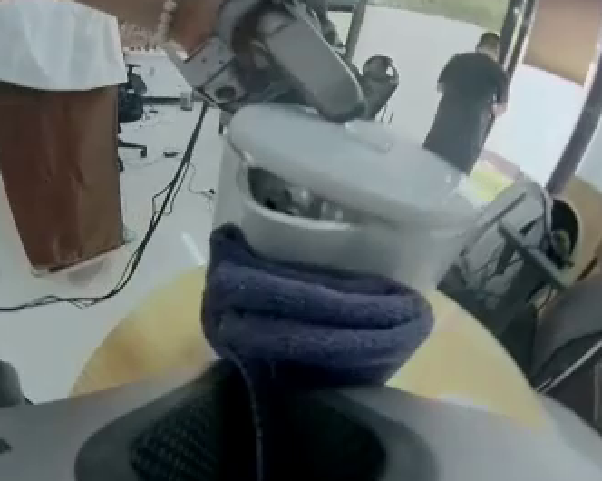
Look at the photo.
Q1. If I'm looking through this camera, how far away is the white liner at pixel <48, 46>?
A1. Depth: 40.0 cm.

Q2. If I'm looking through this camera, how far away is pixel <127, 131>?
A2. Depth: 223.2 cm.

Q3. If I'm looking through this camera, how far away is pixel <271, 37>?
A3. Depth: 15.0 cm.

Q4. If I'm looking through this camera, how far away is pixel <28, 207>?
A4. Depth: 59.5 cm.

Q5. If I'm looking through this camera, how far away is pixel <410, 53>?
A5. Depth: 228.1 cm.

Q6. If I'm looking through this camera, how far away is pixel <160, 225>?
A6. Depth: 137.8 cm.

